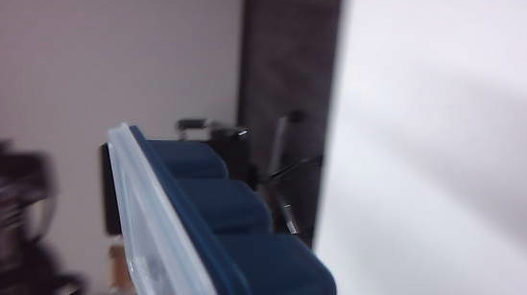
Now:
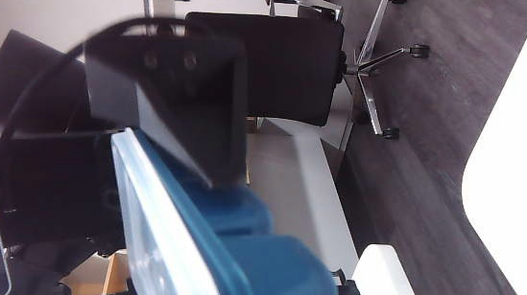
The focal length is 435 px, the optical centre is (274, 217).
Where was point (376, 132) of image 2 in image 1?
[295, 231]
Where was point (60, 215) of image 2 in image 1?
moved
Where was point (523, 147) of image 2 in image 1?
[338, 252]
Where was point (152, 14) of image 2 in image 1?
moved
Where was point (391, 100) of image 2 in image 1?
[302, 203]
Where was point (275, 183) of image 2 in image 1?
hidden
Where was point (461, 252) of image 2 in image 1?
out of view
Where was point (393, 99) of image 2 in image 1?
[304, 202]
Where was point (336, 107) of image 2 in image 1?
hidden
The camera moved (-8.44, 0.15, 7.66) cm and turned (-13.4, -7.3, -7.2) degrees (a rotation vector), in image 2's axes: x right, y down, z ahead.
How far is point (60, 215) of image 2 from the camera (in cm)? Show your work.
In image 1: it moved, so can't triangulate
Depth by eye ~ 20.1 cm
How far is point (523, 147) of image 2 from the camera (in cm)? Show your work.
In image 1: (338, 252)
Lens distortion: small
With the camera's turn undone = (338, 252) rotated by (13.4, 7.3, 7.2) degrees = (398, 161)
Parallax in x = 398 - 523 = -125 px
Pixels from centre = 398 - 274 = 124 px
Depth = (focal length * move right - pixels from centre * move ahead) / parallax = (435 * (-8.44) - 124 * 7.66) / (-125) = (-3671.4 - 949.84) / (-125) = -4621.24 / (-125) = 37.0 cm
